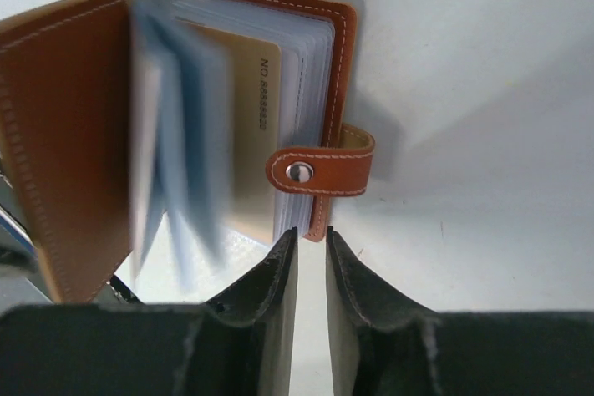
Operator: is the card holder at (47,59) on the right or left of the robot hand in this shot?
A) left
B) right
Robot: A
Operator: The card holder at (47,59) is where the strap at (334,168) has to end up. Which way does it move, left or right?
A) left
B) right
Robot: A
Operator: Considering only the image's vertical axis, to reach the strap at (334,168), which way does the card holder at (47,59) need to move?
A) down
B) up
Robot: A
